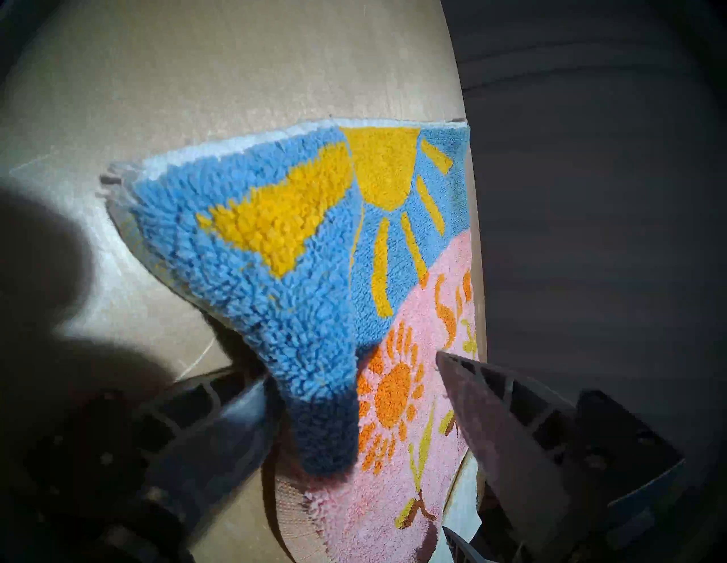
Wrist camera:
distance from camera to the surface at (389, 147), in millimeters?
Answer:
156 millimeters or so.
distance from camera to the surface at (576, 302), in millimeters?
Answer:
850 millimeters or so.
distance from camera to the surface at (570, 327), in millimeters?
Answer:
892 millimeters or so.
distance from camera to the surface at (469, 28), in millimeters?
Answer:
653 millimeters or so.
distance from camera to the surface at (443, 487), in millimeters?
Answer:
276 millimeters or so.
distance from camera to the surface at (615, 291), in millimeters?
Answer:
763 millimeters or so.
